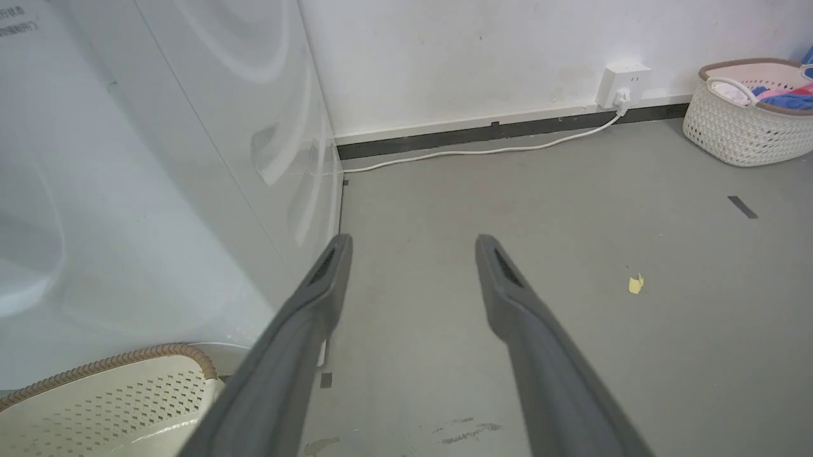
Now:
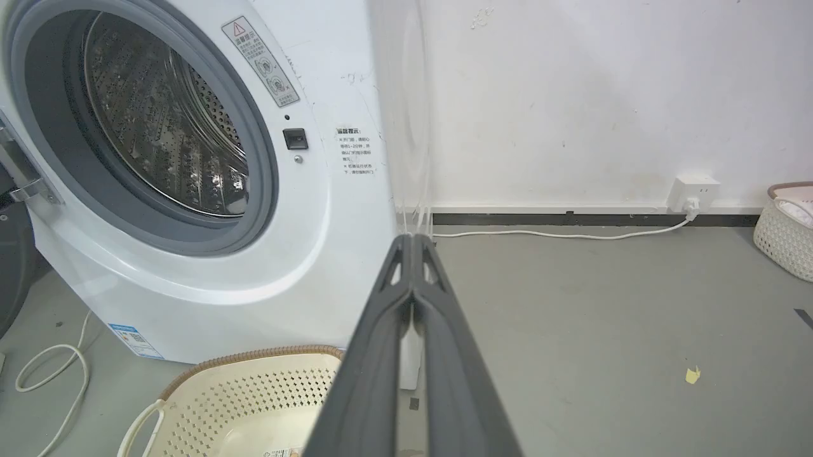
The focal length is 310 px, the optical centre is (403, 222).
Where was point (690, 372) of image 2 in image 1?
[632, 281]
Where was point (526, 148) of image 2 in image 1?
[436, 45]
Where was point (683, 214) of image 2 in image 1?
[613, 111]
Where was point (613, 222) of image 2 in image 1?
[542, 129]
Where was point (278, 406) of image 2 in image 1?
[142, 424]
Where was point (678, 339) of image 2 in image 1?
[617, 246]
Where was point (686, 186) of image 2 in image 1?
[616, 76]
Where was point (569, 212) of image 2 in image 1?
[494, 123]
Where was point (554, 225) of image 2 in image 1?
[479, 140]
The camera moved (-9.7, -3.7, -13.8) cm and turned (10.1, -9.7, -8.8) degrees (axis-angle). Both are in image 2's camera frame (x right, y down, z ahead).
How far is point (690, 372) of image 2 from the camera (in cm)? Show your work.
Same point in image 1: (632, 281)
Lens distortion: too large to triangulate
Estimated depth ≈ 54.5 cm
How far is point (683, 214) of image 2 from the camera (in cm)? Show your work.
Same point in image 1: (613, 111)
Lens distortion: too large to triangulate
Estimated depth ≈ 83.0 cm
